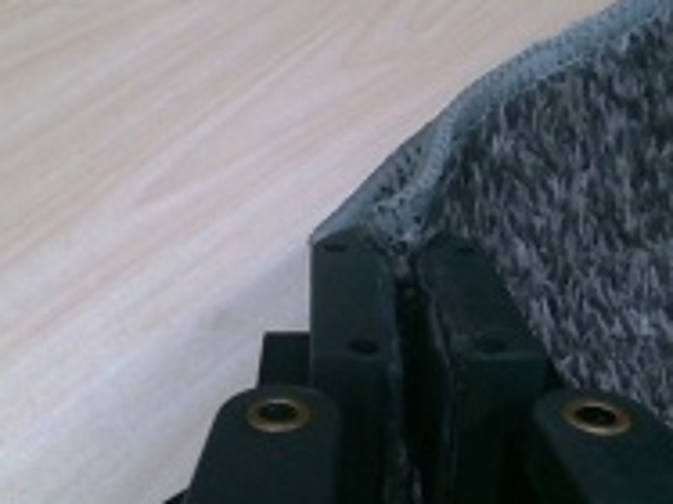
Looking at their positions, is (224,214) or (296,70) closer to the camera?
(224,214)

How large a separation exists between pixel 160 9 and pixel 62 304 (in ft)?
0.341

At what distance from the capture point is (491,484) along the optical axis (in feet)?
0.264

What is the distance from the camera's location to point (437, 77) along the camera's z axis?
0.777ft

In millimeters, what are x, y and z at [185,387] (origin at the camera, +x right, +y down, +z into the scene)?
(-37, 33, 189)

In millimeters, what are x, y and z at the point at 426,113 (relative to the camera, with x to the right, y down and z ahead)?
(26, -41, 230)

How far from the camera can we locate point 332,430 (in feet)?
0.229

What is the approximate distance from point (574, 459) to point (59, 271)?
16.5 centimetres

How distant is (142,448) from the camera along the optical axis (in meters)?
0.182

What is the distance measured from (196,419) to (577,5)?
0.176m

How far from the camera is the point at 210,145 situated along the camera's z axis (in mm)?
223

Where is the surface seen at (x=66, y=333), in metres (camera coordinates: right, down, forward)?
(-0.068, 0.020, 0.195)

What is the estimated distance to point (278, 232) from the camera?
210mm

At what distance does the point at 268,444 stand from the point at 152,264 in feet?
0.470

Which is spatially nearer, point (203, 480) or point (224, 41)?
point (203, 480)

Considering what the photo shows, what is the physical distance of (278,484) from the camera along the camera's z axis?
2.48 inches

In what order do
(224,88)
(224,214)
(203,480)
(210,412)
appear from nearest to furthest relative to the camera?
(203,480) < (210,412) < (224,214) < (224,88)

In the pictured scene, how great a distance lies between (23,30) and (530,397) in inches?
8.58

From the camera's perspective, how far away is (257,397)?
7.5 cm

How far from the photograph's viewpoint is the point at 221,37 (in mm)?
242

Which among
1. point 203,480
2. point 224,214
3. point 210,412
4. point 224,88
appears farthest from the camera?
point 224,88

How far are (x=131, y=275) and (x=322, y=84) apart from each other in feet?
0.265

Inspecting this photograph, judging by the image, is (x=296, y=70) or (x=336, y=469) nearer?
(x=336, y=469)
